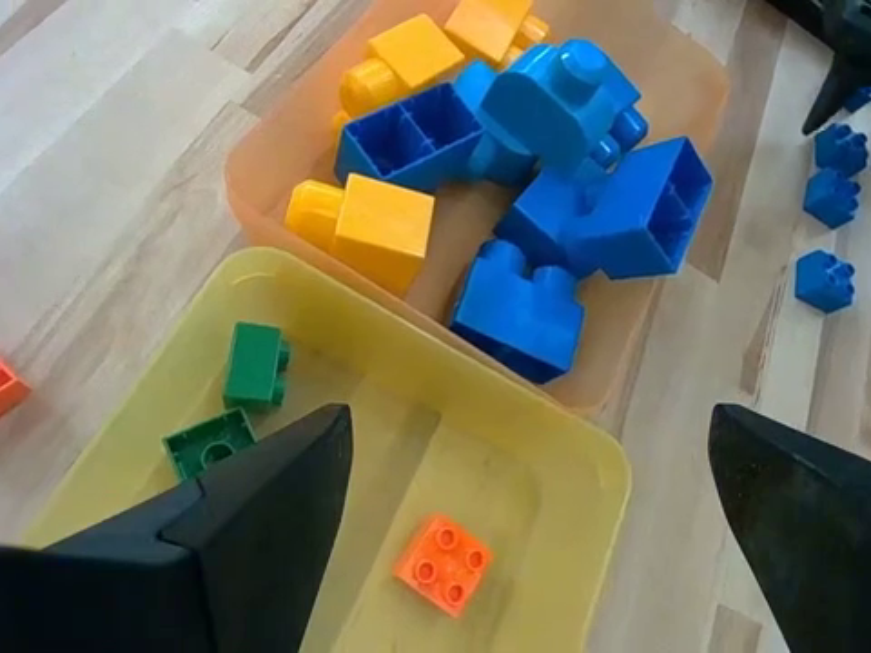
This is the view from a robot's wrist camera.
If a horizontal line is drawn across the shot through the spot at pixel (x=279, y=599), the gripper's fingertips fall above it.
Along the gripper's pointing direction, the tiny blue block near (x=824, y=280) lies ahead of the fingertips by 28.7 centimeters.
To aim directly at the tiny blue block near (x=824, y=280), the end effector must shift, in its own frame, down.
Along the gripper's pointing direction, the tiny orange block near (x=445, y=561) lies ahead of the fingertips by 11.1 centimeters.
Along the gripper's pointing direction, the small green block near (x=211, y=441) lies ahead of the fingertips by 11.1 centimeters.
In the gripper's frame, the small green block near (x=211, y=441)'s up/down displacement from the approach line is 6.7 centimeters down.
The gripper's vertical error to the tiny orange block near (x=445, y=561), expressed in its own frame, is 12.7 centimeters down.
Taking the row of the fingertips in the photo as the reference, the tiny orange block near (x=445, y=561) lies below it.
